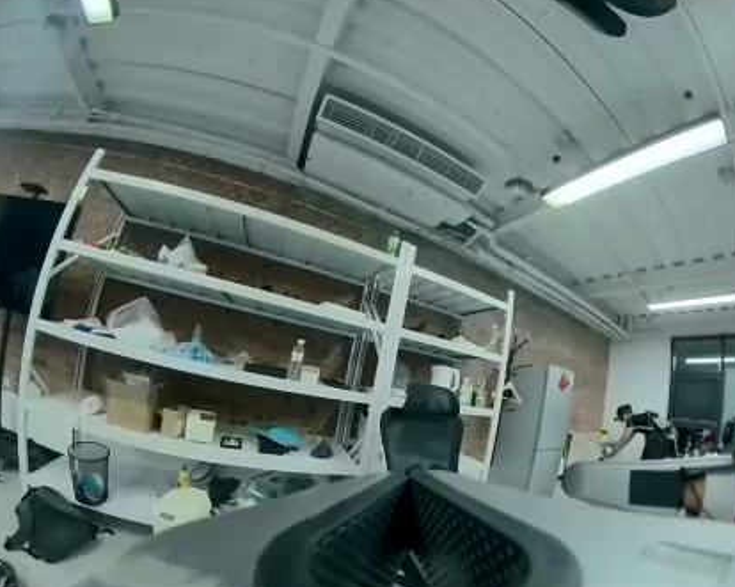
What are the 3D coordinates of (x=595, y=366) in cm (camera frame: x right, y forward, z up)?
(351.7, 319.4, -102.7)

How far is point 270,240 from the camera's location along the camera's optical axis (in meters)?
1.718

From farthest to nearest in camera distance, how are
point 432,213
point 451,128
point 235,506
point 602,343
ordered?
1. point 602,343
2. point 432,213
3. point 451,128
4. point 235,506

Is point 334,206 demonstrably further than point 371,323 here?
Yes

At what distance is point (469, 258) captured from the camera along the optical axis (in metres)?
2.581

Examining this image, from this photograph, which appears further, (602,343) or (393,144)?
(602,343)

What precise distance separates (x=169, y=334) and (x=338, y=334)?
112.2cm

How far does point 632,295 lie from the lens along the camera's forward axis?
2665 mm

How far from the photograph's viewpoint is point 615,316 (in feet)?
10.699

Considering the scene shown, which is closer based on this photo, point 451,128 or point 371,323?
point 371,323

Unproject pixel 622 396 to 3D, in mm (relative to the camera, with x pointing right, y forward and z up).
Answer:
(4058, 2981, -1518)

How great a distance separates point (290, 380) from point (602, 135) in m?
2.369

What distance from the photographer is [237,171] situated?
199.9 cm

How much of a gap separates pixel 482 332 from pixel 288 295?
184.7cm

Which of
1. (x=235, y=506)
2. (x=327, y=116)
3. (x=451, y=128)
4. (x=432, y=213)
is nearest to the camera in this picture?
(x=235, y=506)

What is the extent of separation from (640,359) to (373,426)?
14.994ft

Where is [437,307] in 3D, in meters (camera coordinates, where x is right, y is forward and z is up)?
(0.615, 2.299, -0.118)

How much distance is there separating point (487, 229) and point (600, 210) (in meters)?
1.021

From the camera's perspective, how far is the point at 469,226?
2336 millimetres

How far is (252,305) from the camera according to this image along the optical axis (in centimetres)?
171.7

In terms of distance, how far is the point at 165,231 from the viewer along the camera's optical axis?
1705 millimetres

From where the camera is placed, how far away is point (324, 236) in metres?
1.462

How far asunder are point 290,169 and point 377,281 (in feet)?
3.620
